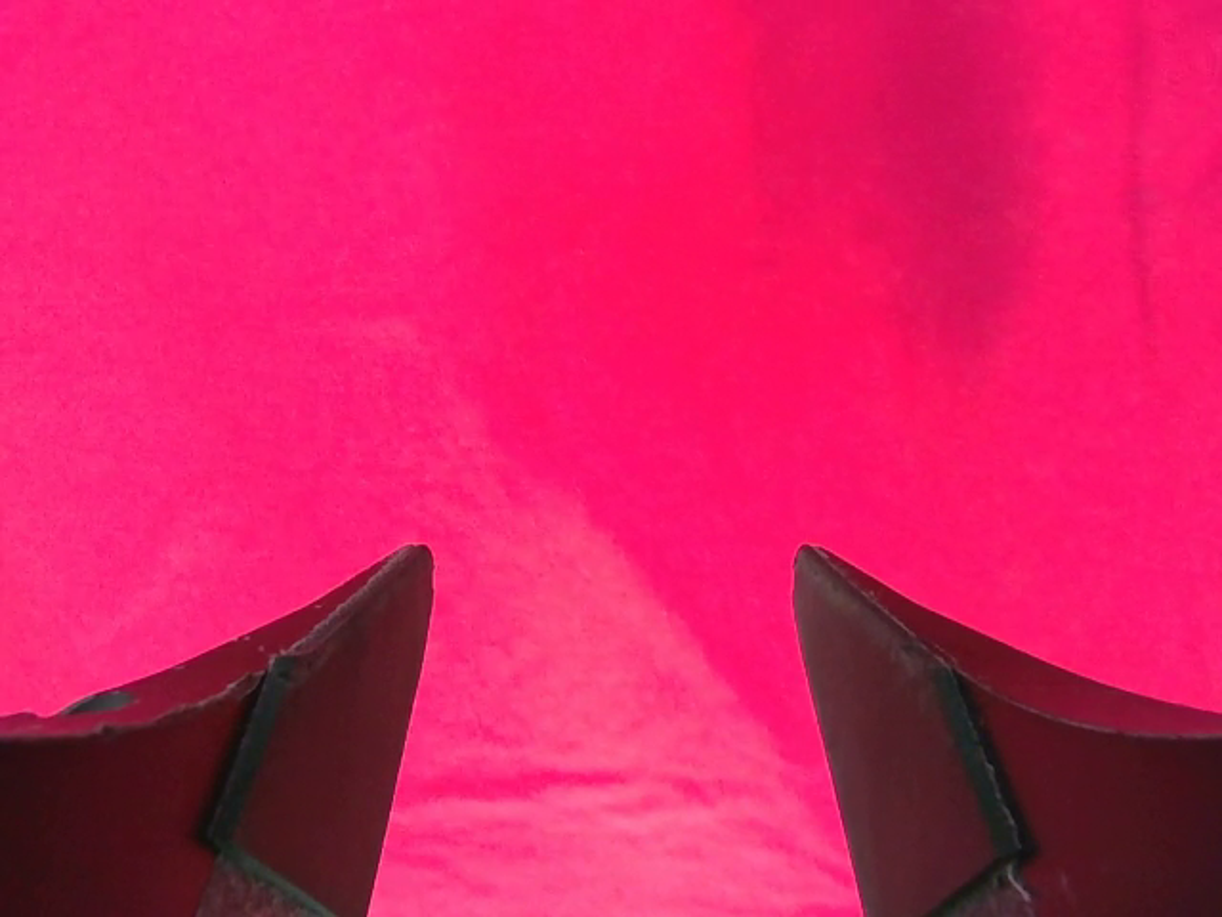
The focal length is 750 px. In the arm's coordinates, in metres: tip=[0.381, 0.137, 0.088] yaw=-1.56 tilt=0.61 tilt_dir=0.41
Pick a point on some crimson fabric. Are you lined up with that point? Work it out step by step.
Crimson fabric: pixel (621, 300)
Going straight down, the gripper lands at: (680, 455)
Error right in the picture ≈ -0.017 m
Error up in the picture ≈ 0.044 m
Picture right, in the arm's axes = (cos(yaw), sin(yaw)) = (cos(-1.56), sin(-1.56)) = (0.011, -1.000)
Picture up, in the arm's axes = (-sin(yaw), cos(yaw)) = (1.000, 0.011)
Move = error right × picture right + error up × picture up = -0.017 × (0.011, -1.000) + 0.044 × (1.000, 0.011) = (0.044, 0.017) m
Goal = tip + move = (0.381, 0.137) + (0.044, 0.017) = (0.425, 0.154) m
Distance to move = √(0.044² + 0.017²) = 0.047 m
Lined up (within 0.02 m)? 0.047 ≥ 0.02, so no
